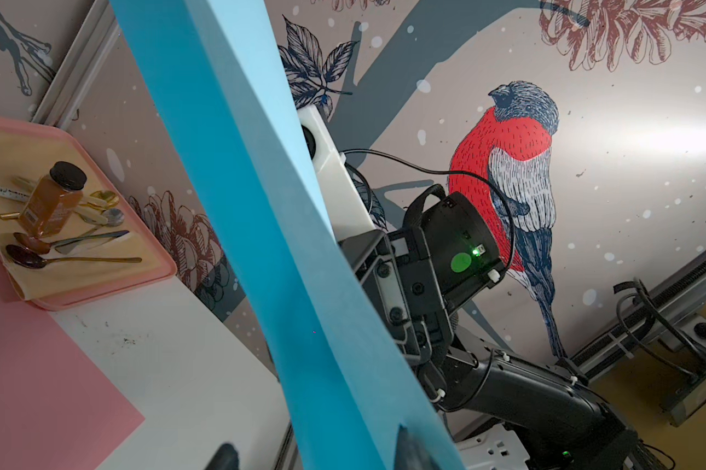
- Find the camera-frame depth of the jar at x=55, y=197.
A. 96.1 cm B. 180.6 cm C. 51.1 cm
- C.
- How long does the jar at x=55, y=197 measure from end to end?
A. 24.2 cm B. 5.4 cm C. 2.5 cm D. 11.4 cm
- D.
